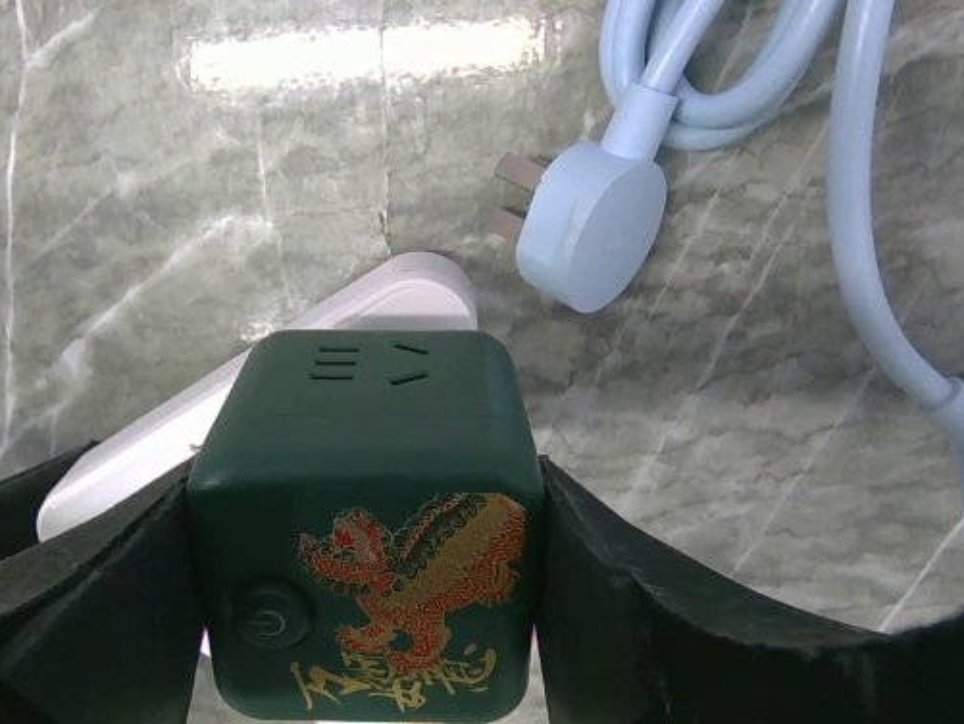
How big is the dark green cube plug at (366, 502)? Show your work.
Actual size ≈ 7.2 cm
Opposite edges: (366, 332), (366, 719)
Size in the image = 719 - 332 = 387 px
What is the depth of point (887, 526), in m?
0.195
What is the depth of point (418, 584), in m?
0.120
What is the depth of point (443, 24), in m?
0.187
